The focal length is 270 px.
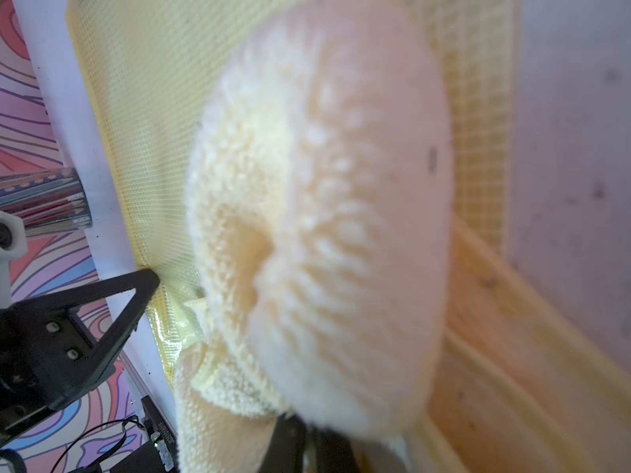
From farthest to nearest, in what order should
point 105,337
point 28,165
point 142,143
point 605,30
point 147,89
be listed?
point 28,165 > point 105,337 > point 142,143 > point 147,89 > point 605,30

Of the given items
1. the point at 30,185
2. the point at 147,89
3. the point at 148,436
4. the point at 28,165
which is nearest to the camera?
the point at 147,89

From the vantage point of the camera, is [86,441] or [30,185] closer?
[30,185]

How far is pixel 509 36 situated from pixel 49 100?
1.897 ft

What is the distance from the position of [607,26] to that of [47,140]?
0.694 m

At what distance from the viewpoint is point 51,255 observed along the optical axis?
48.7 cm

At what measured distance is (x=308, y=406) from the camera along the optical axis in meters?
0.064

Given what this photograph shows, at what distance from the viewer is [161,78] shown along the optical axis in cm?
11.2

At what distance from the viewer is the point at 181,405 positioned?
0.103 m

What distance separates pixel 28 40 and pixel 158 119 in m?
0.505

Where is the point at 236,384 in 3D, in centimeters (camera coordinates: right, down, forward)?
(-2.6, 4.6, 8.9)

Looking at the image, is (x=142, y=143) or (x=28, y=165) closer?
(x=142, y=143)

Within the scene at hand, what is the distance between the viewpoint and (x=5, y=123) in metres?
0.438

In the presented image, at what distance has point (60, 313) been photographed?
0.611ft

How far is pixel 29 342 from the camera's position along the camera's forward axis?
0.171 metres

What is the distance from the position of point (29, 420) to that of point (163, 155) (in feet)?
0.561

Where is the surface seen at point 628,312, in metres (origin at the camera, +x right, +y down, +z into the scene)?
(0.050, 0.011, 0.042)

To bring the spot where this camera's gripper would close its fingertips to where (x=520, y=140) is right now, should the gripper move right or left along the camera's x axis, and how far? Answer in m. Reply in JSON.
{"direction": "right", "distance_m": 0.029}

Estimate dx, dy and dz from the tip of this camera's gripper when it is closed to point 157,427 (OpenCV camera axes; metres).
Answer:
(-0.233, 0.206, 0.288)

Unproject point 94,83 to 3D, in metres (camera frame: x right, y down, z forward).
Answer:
(-0.148, -0.096, 0.179)

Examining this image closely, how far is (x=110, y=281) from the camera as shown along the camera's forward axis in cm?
20.0

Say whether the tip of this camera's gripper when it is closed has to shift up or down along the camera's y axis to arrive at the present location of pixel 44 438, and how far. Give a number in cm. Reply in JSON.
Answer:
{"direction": "down", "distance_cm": 29.8}

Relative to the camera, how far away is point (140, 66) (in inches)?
4.77

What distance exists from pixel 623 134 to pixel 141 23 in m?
0.153

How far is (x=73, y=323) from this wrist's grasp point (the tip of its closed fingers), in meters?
0.203

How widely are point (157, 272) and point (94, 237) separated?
0.295 meters
